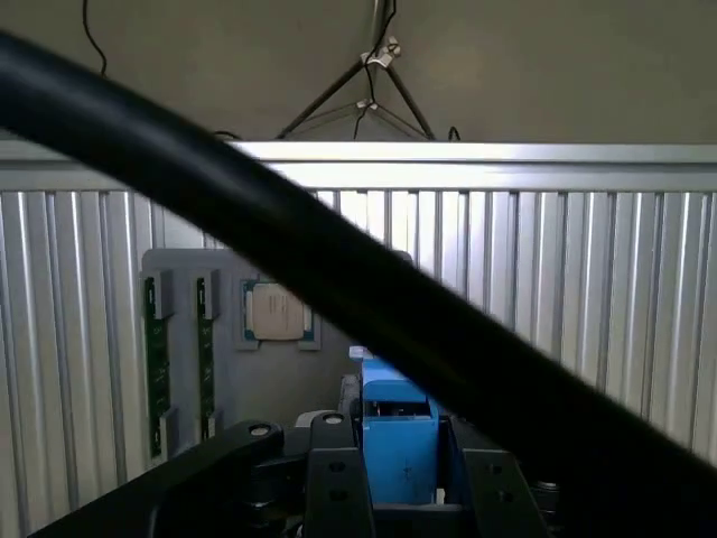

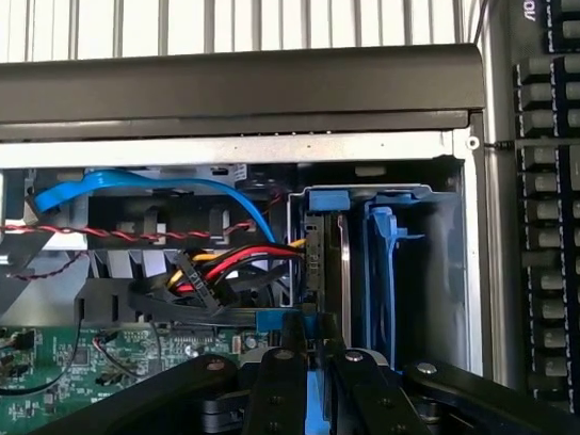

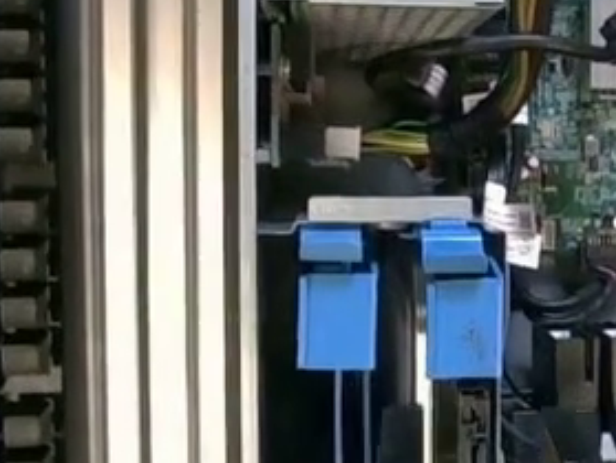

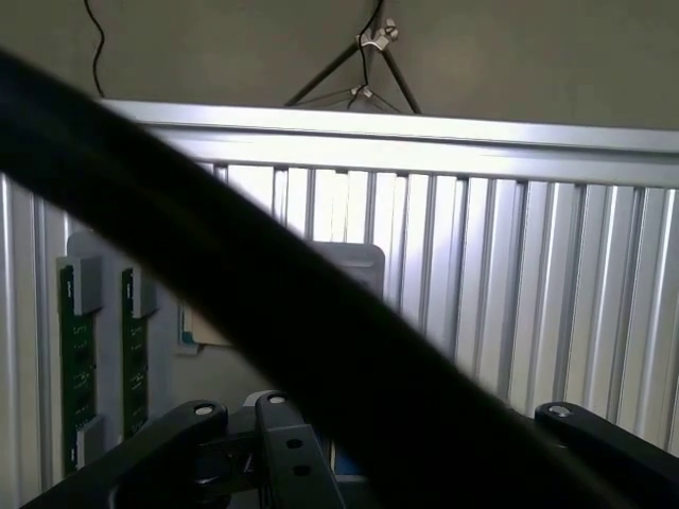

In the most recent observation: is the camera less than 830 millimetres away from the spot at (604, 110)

nope

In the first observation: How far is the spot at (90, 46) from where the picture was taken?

1125 millimetres, roughly.

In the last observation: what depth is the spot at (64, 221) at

Roughly 273 millimetres.

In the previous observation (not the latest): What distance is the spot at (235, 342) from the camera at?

Somewhere near 395 millimetres.

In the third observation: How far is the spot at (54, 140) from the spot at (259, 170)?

approx 144 millimetres

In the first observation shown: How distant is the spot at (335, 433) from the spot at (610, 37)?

It's about 1444 millimetres.

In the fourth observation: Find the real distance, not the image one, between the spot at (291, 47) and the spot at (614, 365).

1052 millimetres

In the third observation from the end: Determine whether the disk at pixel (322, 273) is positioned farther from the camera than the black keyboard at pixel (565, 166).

nope

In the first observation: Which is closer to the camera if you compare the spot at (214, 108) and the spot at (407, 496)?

The spot at (407, 496) is in front.

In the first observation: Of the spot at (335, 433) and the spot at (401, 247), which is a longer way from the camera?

Farther: the spot at (401, 247)

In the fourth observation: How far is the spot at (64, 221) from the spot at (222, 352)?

They're about 136 millimetres apart.

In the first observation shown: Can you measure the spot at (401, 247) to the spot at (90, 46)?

1201 millimetres

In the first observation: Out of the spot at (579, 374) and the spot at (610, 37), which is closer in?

Closer: the spot at (579, 374)

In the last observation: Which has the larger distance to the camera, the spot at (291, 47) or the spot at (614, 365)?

The spot at (291, 47), it's more distant.

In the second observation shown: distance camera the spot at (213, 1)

Estimated at 355 millimetres.

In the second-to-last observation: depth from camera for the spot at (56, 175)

374 millimetres or so.

